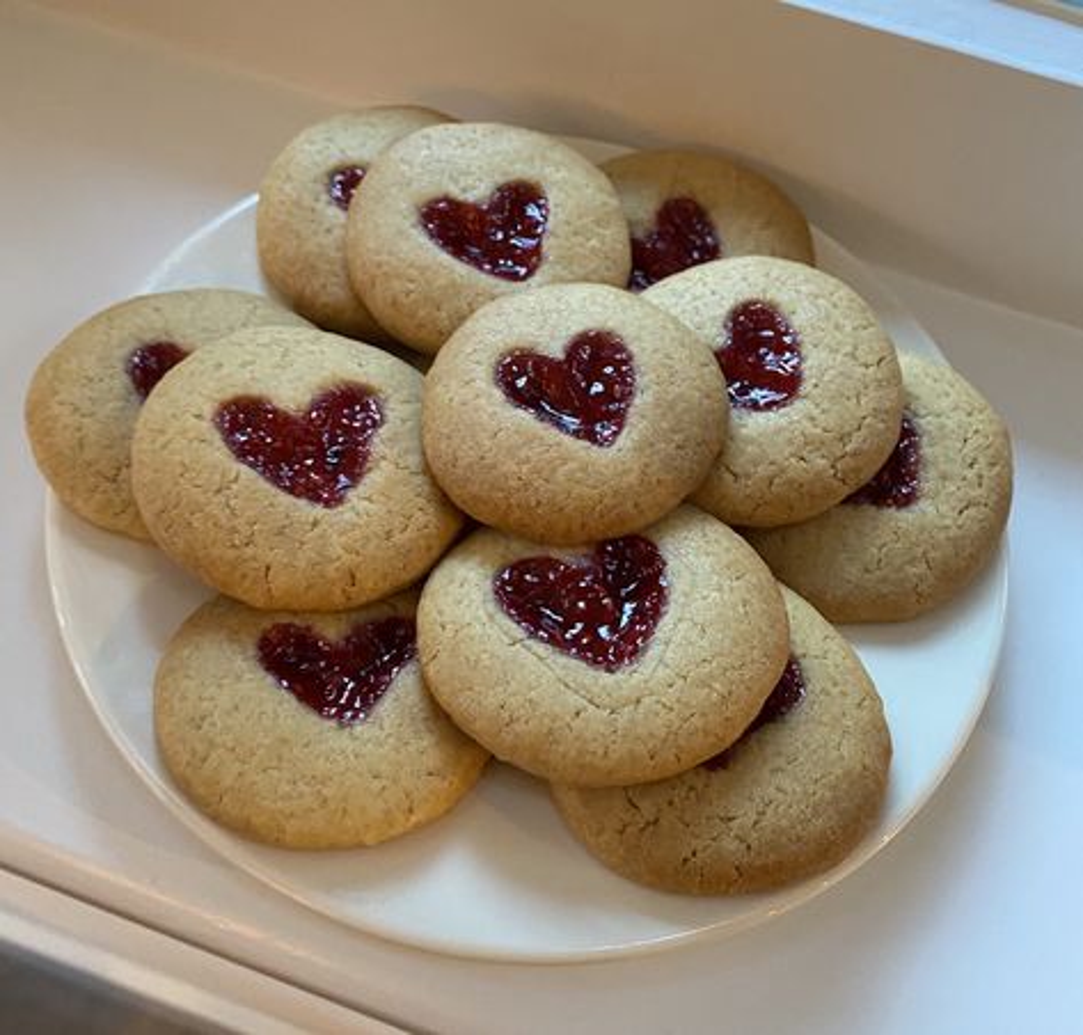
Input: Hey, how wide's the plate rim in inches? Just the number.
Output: 6.2
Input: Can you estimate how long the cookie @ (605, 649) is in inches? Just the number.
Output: 2.5
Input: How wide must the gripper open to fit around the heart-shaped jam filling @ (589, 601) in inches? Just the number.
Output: 1.2
